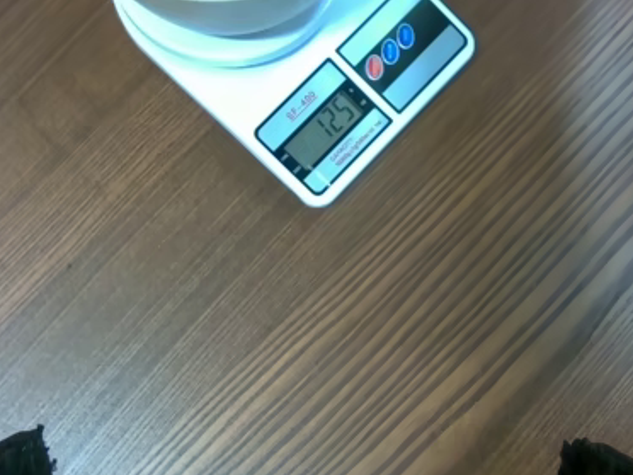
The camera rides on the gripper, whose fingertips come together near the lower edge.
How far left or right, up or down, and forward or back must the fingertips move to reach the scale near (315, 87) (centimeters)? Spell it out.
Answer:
Left: zero centimetres; up: two centimetres; forward: twenty-eight centimetres.
